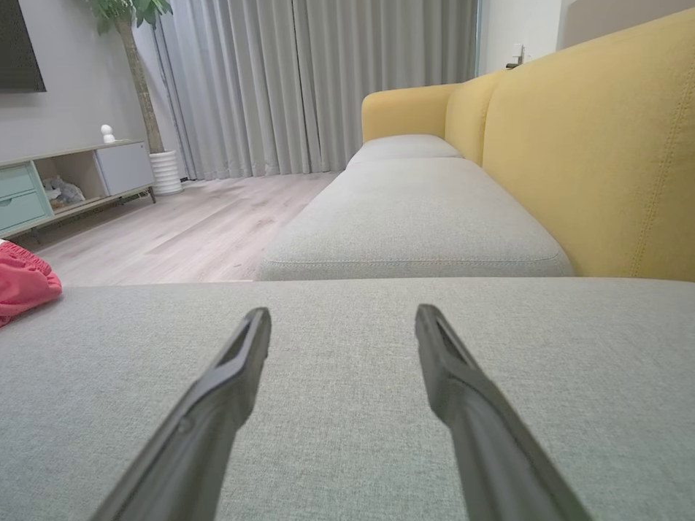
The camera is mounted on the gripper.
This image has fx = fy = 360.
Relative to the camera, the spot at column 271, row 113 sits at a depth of 3.64 meters.
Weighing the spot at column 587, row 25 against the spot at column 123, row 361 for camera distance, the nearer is the spot at column 123, row 361.
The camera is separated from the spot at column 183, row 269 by 1.54 meters.
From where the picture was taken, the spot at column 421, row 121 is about 2.67 meters away.
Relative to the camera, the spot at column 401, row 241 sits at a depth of 0.64 meters.
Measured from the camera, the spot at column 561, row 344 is 0.29 meters away.
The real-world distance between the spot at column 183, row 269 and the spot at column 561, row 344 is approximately 1.53 meters.
